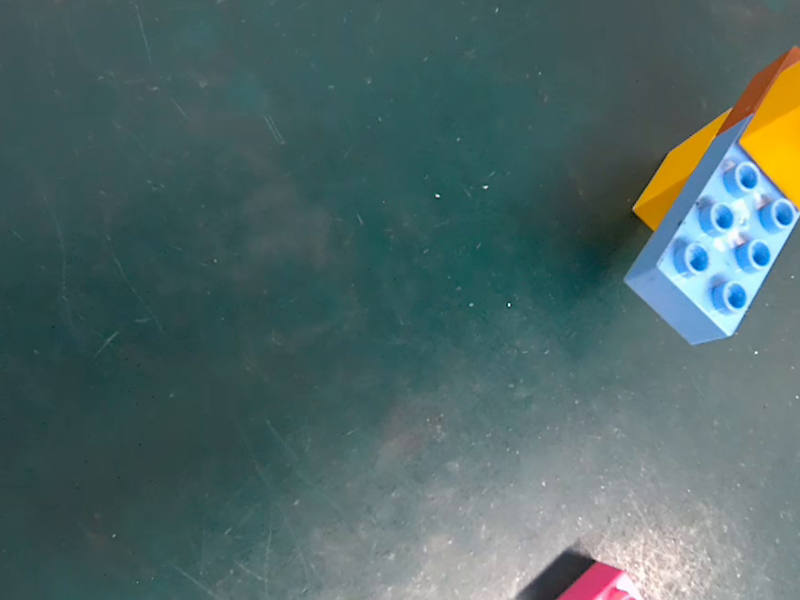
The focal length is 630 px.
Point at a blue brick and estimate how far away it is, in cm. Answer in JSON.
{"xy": [706, 263], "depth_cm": 17.8}
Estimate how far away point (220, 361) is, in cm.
19.4
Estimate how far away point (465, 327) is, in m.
0.218
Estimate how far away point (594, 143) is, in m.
0.242
